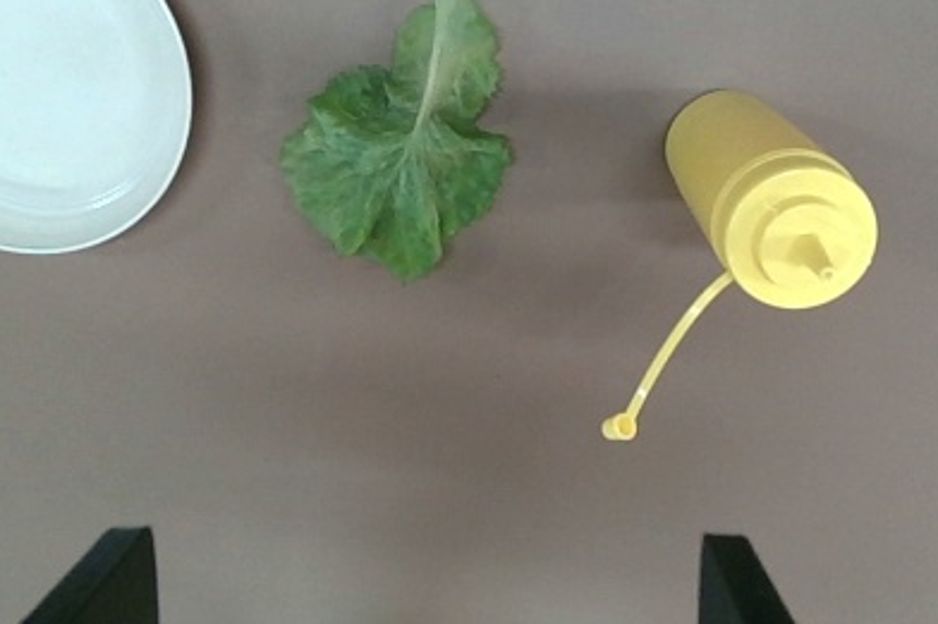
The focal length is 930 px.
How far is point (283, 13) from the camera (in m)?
0.511
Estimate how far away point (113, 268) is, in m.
0.561
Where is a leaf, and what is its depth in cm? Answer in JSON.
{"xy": [388, 168], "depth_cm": 51.9}
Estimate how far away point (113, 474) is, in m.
0.605
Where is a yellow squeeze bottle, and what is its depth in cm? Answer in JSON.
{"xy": [788, 223], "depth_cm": 36.3}
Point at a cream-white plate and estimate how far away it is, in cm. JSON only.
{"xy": [5, 51], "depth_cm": 51.6}
